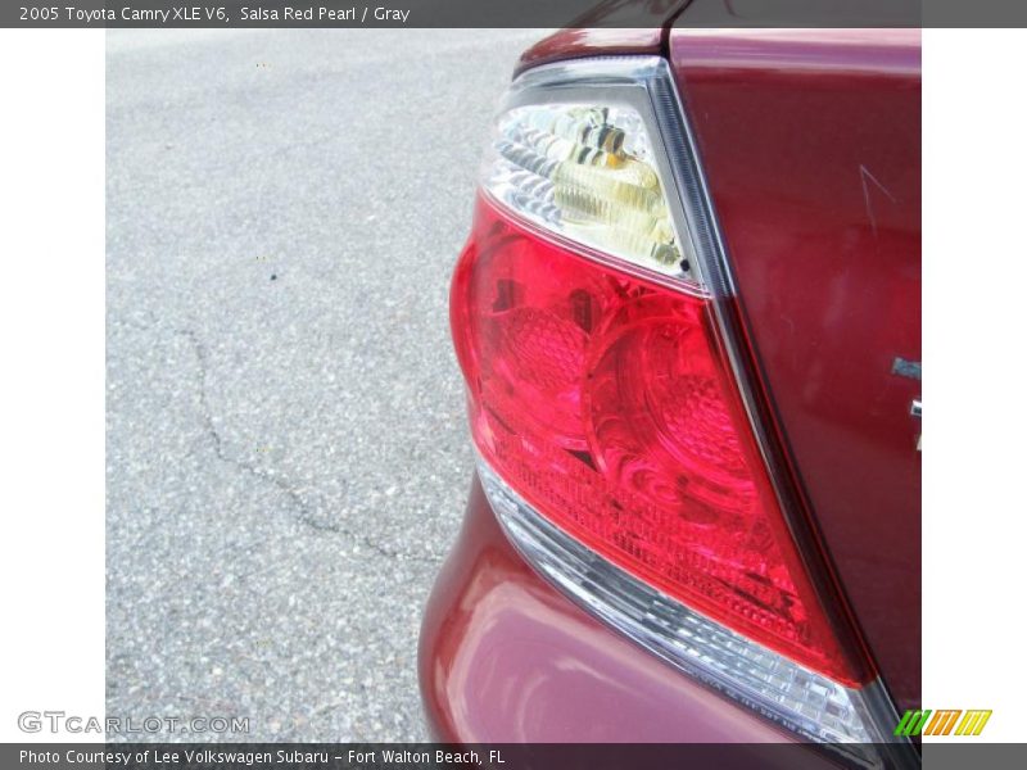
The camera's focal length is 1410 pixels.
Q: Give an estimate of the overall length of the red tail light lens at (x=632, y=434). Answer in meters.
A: About 0.358 m
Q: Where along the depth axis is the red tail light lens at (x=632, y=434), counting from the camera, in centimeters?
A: About 85.3 cm
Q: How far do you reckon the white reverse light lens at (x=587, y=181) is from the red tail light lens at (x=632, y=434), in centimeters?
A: About 15.4 cm
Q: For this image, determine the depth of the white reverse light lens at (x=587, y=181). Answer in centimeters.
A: About 84.0 cm
